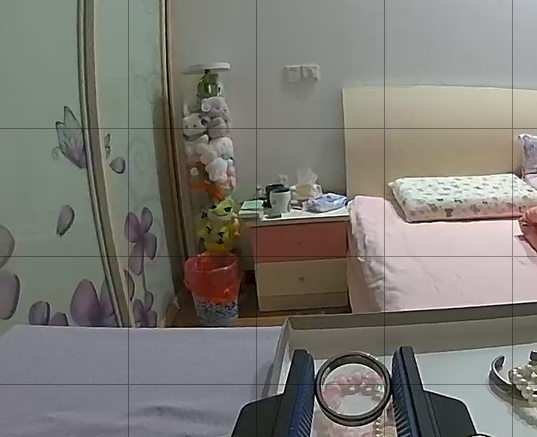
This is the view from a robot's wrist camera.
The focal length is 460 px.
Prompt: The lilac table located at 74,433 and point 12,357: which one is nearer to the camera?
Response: lilac table located at 74,433

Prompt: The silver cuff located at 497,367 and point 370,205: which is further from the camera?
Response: point 370,205

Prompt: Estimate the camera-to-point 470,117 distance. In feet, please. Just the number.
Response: 6.8

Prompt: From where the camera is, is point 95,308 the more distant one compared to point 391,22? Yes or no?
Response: no

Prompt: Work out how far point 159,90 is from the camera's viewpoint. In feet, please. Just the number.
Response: 7.1

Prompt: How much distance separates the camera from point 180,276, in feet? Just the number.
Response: 7.6

